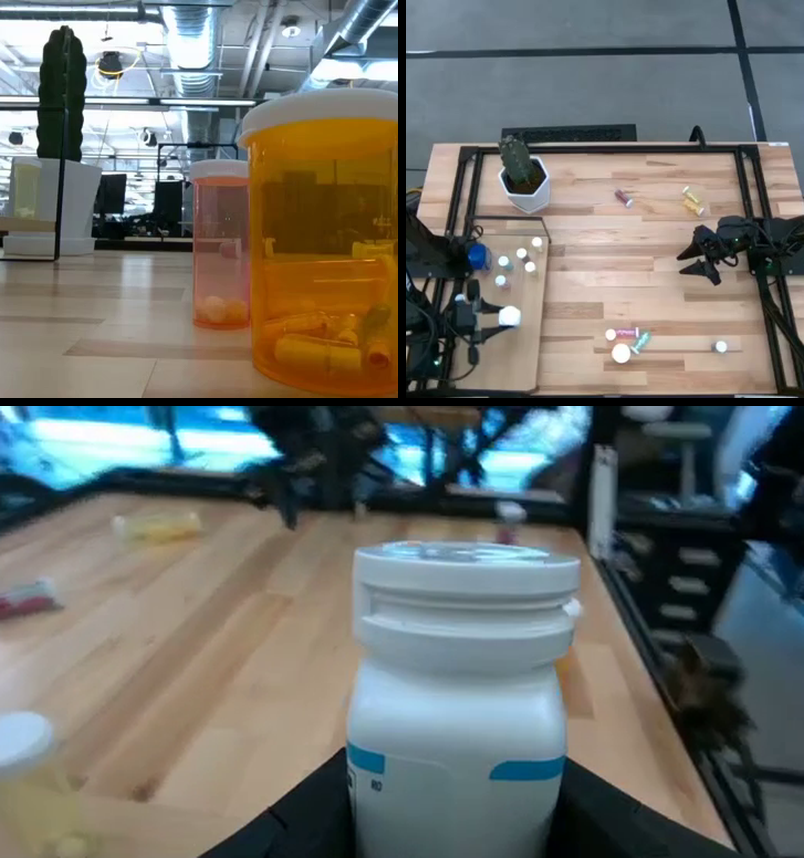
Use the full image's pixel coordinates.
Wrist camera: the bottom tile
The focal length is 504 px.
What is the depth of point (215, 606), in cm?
47.8
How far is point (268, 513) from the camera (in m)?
0.722
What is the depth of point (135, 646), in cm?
41.5
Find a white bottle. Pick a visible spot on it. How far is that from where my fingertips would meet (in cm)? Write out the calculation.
Where the fingertips would meet: at (434, 769), depth ≈ 11.0 cm
White bottle: at (459, 733), depth ≈ 7.2 cm
Forward = object depth - fingertip depth = 7.2 - 11.0 = -3.8 cm
Right of the fingertips ≈ 0.0 cm
Down from the fingertips ≈ -1.2 cm
Distance = sqrt(forward^2 + right^2 + down^2) = sqrt((-3.8)^2 + 0.0^2 + (-1.2)^2) = 4.0 cm
